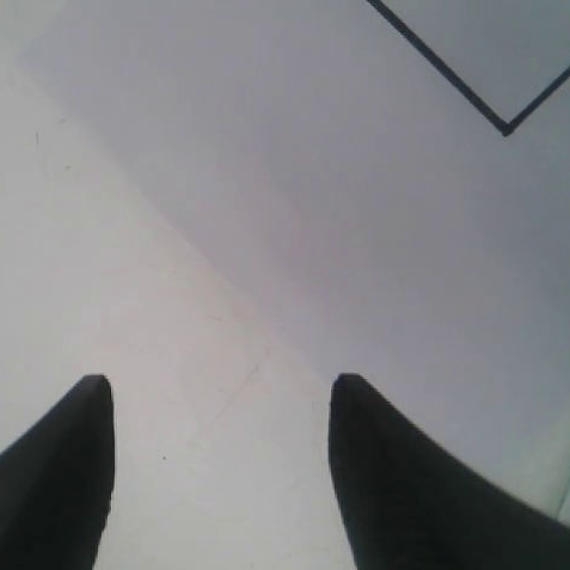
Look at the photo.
left or right from the gripper to the white sheet at x=372, y=239: right
tool tip to the white sheet at x=372, y=239 along axis (centimeters): 8
vertical error from the gripper axis to the white sheet at x=372, y=239, wrist view (centimeters; count up as positive): +1
